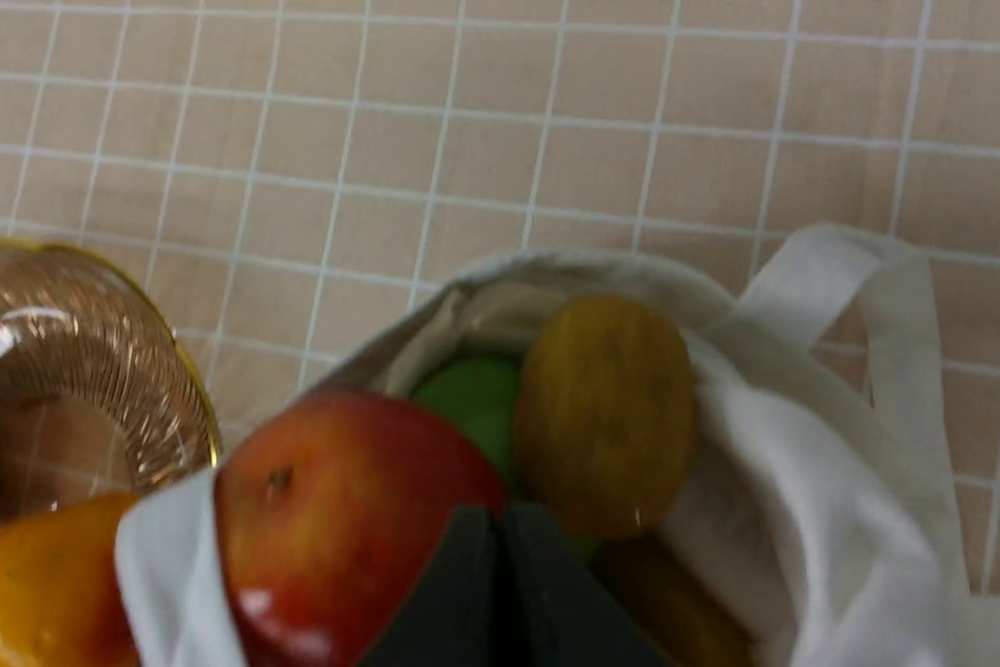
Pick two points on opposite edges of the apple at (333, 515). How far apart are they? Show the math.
Real size: about 6.3 cm
Edge pixels: (235, 619), (431, 413)
Apparent size = sqrt((431 - 235)^2 + (619 - 413)^2) = 284 px
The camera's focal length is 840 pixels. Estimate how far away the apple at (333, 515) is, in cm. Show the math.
Depth = focal length * real size / apparent size = 840 * 6.3 / 284 = 18.6 cm
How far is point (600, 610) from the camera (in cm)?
8.6
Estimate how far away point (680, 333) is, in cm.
25.4
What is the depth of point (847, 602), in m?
0.19
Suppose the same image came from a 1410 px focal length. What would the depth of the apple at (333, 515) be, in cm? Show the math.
Depth = focal length * real size / apparent size = 1410 * 6.3 / 284 = 31.3 cm
